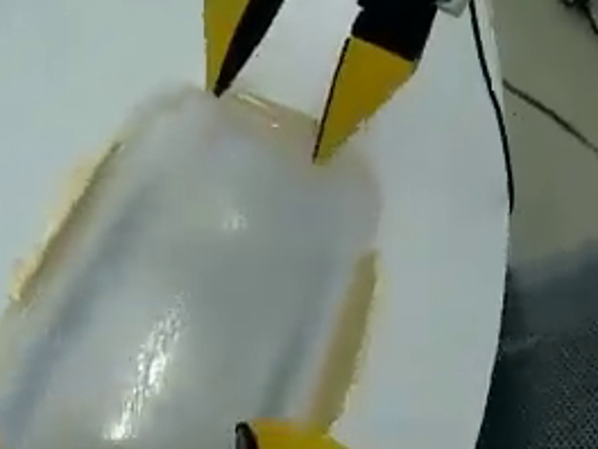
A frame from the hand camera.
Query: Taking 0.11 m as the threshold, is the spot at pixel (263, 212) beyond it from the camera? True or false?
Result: True.
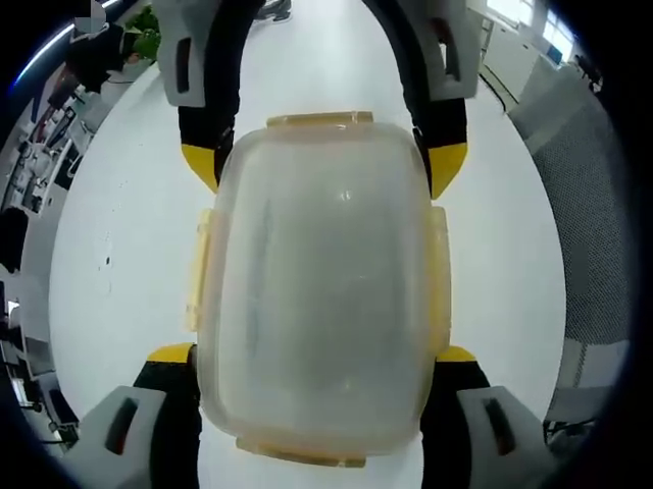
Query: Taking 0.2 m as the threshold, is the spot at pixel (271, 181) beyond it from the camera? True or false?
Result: False.
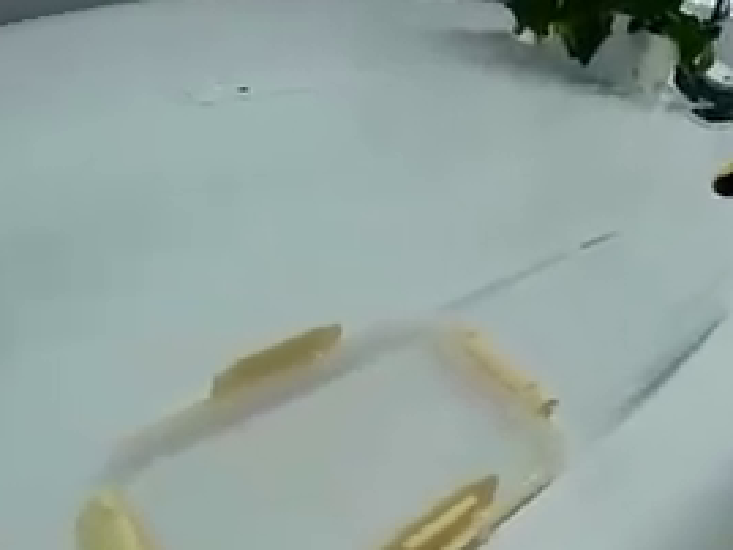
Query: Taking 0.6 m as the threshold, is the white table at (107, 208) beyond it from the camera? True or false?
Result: False.
